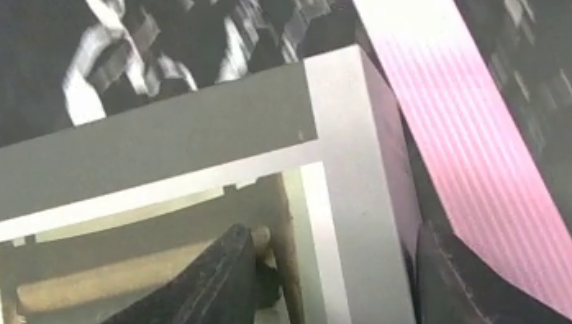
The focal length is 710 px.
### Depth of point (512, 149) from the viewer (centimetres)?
Approx. 17.8 centimeters

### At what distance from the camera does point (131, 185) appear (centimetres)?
Approx. 16.6 centimeters

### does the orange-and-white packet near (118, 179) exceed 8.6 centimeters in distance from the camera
I can't see the orange-and-white packet here.

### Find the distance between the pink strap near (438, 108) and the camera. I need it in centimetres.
Approx. 18.7 centimeters

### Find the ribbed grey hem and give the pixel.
The camera can't see the ribbed grey hem from here.

